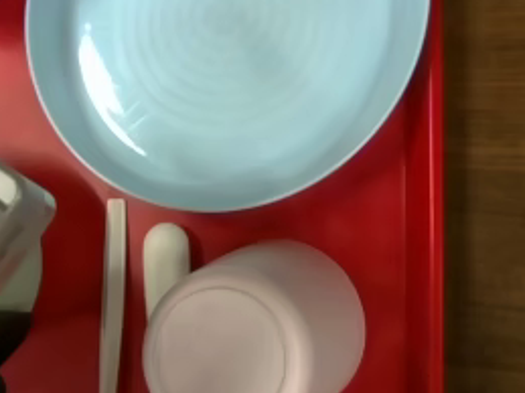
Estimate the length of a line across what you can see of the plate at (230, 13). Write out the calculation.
Physical size ≈ 18.5 cm
Edge pixels: (27, 10), (428, 10)
Apparent size = 428 - 27 = 401 px
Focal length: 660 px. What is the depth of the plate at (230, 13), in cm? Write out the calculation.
Depth = focal length * physical size / apparent size = 660 * 18.5 / 401 = 30.4 cm
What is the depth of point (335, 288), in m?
0.26
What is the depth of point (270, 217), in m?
0.29
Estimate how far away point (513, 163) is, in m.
0.28
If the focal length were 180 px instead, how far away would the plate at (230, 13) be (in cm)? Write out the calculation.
Depth = focal length * physical size / apparent size = 180 * 18.5 / 401 = 8.3 cm
